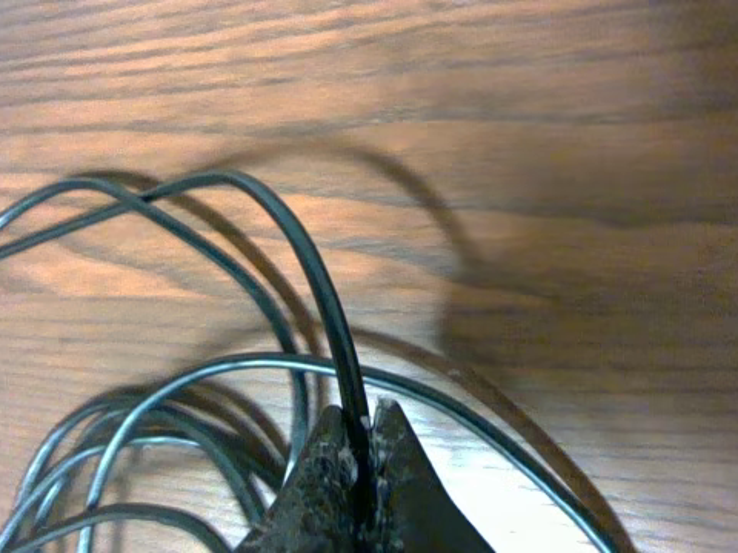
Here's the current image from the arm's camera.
[INFO] more remote of the spot at (162, 198) and the spot at (425, 200): the spot at (162, 198)
[INFO] camera range to the spot at (146, 410): 16 cm
[INFO] deeper object, the spot at (372, 31) vs the spot at (703, 211): the spot at (372, 31)
[INFO] camera range to the spot at (156, 225): 17 cm
[INFO] range the spot at (25, 343) to the spot at (372, 31): 17 cm
[INFO] the spot at (25, 343) depth from viewpoint: 18 cm
